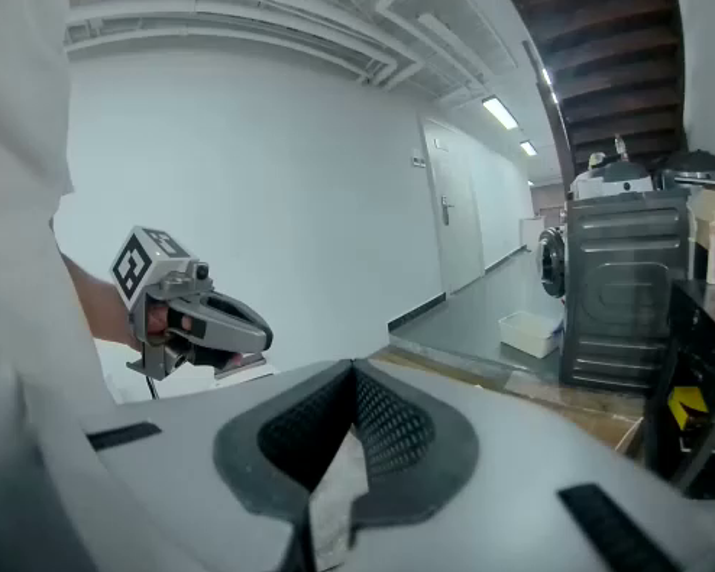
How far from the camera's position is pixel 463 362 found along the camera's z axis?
51.42 inches

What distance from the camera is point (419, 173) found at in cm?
195.9

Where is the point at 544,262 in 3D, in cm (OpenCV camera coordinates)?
(125.8, -11.9, 119.7)

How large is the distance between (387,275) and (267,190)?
1102 mm

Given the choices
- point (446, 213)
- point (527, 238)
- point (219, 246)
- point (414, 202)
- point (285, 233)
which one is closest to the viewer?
point (219, 246)

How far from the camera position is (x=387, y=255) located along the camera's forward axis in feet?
5.763

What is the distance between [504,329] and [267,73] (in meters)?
2.367

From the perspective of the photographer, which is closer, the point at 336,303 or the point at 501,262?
the point at 336,303

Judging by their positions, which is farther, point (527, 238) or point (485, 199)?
point (527, 238)

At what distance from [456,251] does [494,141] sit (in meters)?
3.096

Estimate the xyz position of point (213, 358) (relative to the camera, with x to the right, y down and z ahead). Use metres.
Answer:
(-0.184, 0.098, 0.251)

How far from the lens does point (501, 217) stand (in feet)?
11.246

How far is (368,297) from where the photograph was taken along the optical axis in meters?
1.672

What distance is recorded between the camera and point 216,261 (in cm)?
104.5

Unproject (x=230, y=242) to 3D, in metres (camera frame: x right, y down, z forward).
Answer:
(-0.694, -0.223, 1.080)

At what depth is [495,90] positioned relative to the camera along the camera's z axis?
186.2 centimetres

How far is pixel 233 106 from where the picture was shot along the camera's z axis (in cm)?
95.3

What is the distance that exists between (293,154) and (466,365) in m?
1.757

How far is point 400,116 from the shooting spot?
1.767m

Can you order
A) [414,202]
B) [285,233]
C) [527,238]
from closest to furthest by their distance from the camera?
[285,233] < [414,202] < [527,238]

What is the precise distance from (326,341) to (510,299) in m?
1.847

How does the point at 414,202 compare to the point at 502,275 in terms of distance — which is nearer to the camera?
the point at 414,202

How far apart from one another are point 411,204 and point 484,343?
132.6 cm
